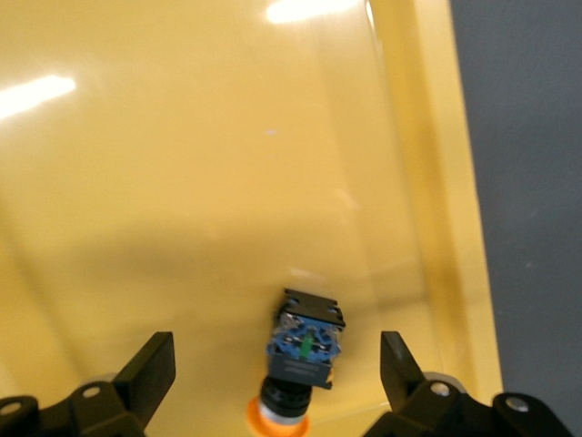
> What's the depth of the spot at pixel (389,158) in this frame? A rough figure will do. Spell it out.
Seven inches
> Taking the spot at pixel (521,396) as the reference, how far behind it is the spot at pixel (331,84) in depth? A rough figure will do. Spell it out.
Three inches
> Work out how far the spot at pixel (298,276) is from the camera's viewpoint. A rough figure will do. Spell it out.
Eight inches
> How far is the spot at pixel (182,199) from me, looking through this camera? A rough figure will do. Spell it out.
Seven inches
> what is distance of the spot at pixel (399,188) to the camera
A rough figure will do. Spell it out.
Seven inches
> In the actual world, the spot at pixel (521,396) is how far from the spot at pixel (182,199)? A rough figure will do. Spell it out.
Six inches
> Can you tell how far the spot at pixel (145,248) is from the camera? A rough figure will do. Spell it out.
Eight inches
